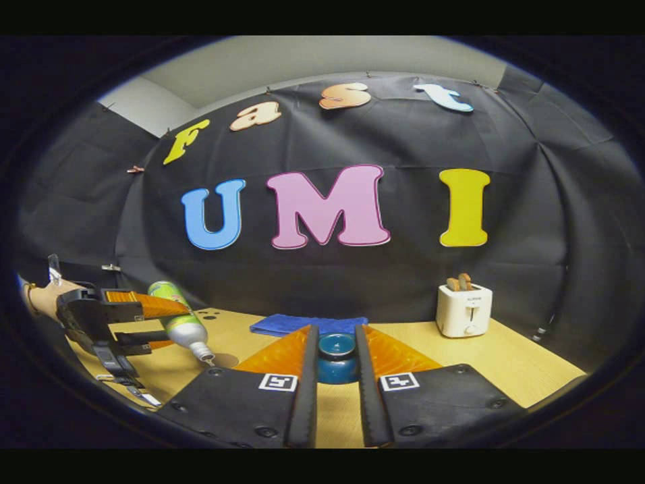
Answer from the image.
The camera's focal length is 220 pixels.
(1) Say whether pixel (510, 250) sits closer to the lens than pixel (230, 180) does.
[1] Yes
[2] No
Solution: [1] Yes
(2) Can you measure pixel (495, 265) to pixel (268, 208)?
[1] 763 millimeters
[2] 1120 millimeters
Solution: [1] 763 millimeters
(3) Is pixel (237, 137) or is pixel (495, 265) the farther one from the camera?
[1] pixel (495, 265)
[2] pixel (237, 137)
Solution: [2] pixel (237, 137)
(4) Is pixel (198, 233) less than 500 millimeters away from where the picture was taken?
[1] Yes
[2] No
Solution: [2] No
